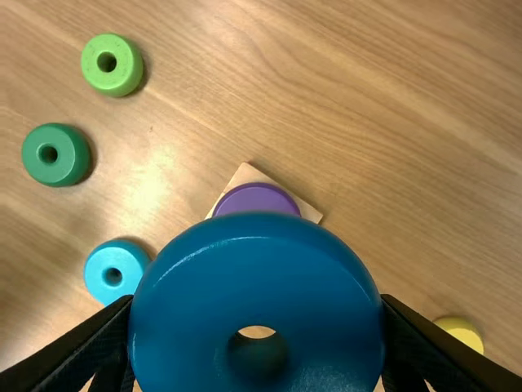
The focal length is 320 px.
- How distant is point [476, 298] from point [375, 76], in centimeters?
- about 22.7cm
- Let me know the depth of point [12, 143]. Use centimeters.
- about 30.2cm
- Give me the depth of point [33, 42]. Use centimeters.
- about 29.3cm
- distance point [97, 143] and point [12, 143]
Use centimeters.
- about 8.6cm
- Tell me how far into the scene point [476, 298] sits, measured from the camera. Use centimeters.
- about 29.4cm
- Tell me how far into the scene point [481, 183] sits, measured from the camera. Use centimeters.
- about 28.4cm
